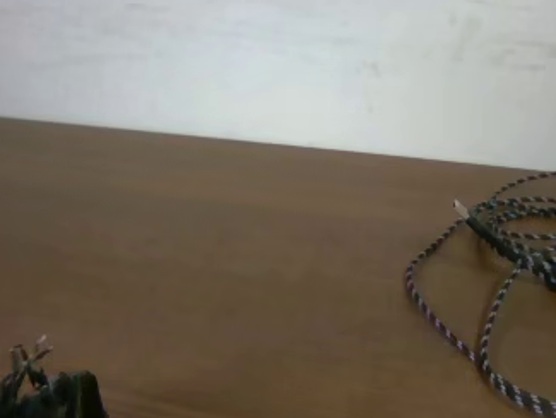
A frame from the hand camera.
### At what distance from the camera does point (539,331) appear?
It's roughly 0.358 m from the lens.

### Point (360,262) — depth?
It's about 0.443 m away.

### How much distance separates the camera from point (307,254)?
It's about 0.460 m away.

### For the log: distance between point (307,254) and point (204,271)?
Roughly 0.082 m in a straight line.

